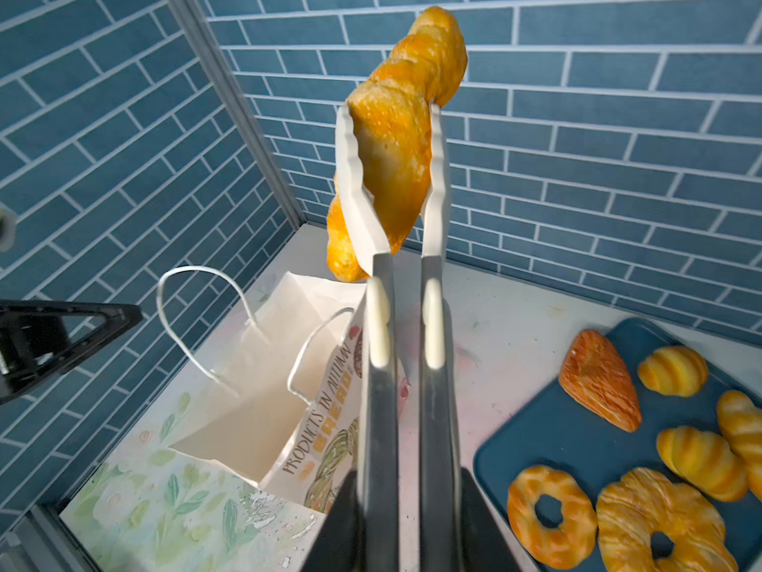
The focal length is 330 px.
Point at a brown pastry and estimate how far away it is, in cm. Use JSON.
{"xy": [594, 373], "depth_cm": 49.2}
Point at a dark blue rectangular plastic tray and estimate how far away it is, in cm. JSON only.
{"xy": [554, 434], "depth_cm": 49.9}
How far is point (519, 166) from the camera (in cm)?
51.2
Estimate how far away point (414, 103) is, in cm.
15.0
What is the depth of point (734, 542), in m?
0.40
